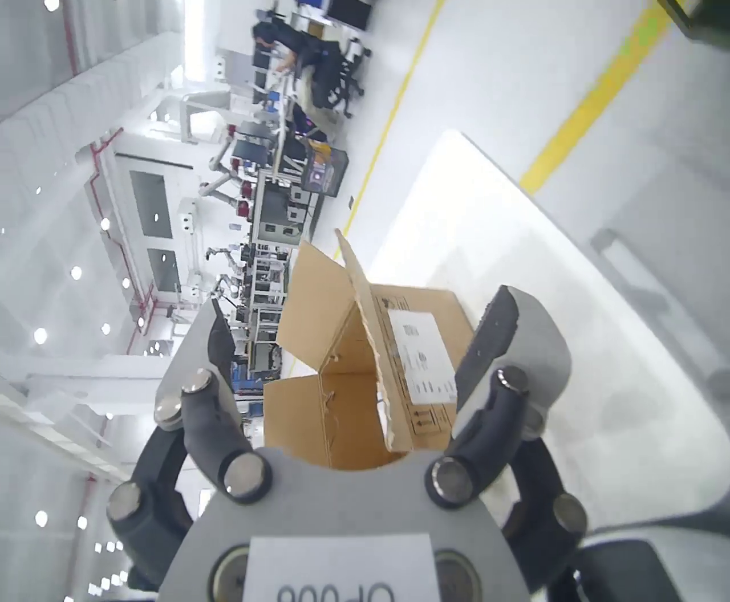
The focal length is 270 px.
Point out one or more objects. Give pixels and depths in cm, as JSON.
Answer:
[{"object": "open box", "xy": [342, 411], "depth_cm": 55.6}]

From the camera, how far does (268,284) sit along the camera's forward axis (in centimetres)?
525.5

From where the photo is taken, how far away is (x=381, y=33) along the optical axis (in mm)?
2301

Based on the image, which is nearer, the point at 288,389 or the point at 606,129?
the point at 288,389

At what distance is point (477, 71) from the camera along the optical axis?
1.231 meters

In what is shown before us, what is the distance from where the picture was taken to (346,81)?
2.704 m

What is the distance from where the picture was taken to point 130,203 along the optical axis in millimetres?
5821

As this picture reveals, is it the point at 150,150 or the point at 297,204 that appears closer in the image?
the point at 297,204

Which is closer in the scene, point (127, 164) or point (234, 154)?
point (234, 154)

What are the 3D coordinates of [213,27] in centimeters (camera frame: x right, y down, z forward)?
(-260.3, -482.0, 465.4)

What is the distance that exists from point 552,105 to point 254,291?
4.954 metres

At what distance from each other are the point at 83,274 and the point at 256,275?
3.187 meters

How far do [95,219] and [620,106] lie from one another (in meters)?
7.173

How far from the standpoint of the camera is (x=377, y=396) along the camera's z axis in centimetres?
58.6

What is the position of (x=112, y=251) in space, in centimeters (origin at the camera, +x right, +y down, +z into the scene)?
(-529.0, -83.6, 572.2)

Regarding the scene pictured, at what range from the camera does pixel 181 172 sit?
5.651 meters

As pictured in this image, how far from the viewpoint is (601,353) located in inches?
9.87

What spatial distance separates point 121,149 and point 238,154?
424.0 centimetres
